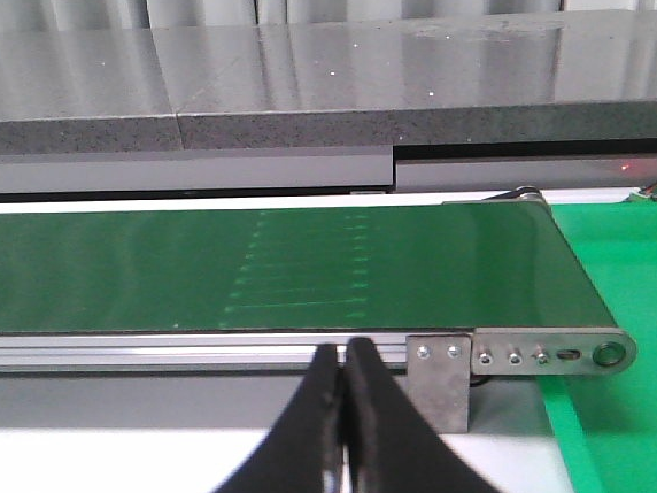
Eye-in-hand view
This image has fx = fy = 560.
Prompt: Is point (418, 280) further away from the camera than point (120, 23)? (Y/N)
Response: N.

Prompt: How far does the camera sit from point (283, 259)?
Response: About 37.2 cm from the camera.

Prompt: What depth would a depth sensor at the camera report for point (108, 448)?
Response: It's 33.7 cm away.

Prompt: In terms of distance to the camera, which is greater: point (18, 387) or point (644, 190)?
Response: point (644, 190)

